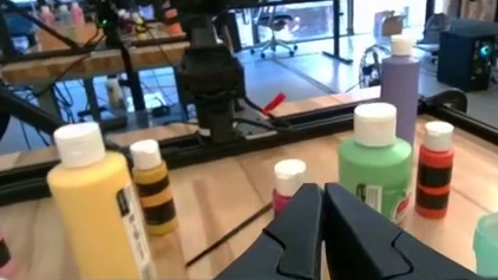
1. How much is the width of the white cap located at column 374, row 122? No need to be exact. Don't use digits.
three centimetres
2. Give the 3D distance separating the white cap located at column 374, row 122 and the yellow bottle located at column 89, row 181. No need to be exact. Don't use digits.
nineteen centimetres
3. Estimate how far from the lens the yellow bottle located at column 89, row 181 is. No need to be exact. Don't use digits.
twenty-four centimetres
